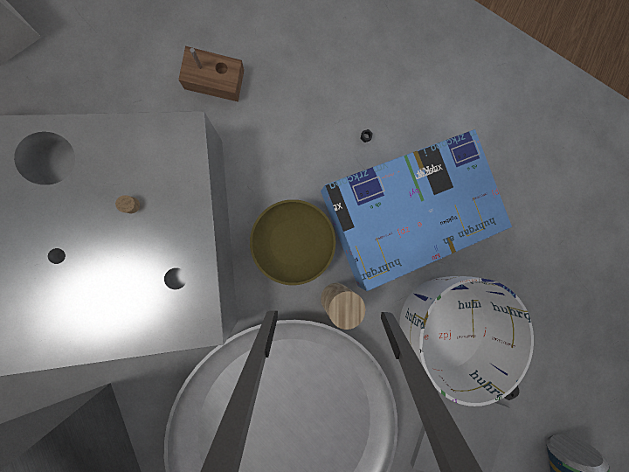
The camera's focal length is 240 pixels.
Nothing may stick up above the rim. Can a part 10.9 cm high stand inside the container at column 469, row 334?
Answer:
No.
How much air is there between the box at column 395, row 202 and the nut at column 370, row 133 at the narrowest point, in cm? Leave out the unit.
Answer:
3.8
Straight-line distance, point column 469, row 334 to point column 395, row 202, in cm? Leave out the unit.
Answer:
20.1
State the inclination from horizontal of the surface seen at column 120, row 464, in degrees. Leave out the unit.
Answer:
90
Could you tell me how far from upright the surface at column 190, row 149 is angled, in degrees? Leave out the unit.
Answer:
90
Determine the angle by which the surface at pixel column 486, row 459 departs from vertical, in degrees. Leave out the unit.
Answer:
90
